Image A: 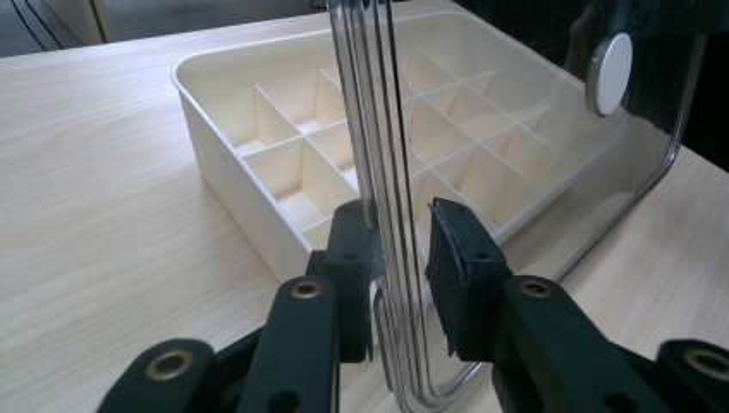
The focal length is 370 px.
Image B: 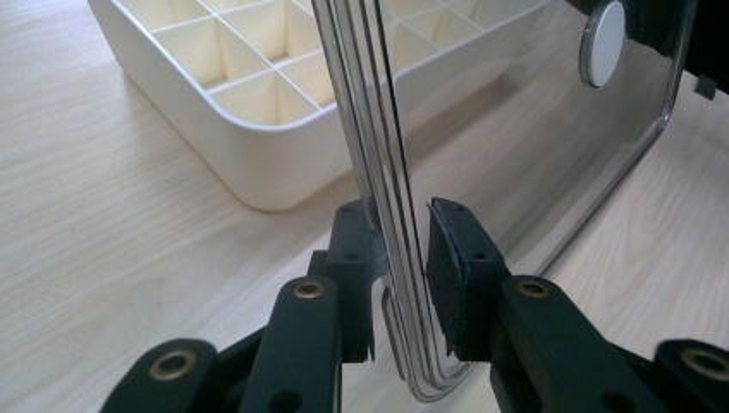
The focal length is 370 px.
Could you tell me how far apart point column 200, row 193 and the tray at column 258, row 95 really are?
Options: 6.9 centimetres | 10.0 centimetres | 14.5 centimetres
6.9 centimetres
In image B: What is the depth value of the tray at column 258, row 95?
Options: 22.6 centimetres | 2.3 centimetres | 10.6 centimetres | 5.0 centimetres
22.6 centimetres
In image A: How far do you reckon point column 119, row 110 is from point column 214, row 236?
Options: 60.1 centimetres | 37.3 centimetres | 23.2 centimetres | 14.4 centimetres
14.4 centimetres
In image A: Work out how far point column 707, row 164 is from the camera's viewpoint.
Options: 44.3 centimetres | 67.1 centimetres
44.3 centimetres
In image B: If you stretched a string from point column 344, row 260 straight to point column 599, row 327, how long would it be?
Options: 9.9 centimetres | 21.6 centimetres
21.6 centimetres
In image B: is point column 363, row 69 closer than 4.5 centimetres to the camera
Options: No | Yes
No
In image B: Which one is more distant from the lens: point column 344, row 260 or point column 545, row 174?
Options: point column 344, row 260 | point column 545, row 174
point column 545, row 174
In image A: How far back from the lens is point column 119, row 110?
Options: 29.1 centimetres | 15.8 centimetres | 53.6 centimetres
29.1 centimetres
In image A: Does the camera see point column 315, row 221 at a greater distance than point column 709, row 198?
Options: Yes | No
No
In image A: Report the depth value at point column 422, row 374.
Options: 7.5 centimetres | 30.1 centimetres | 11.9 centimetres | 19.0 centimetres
11.9 centimetres
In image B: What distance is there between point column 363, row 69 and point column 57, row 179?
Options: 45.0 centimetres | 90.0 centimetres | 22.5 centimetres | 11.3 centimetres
22.5 centimetres
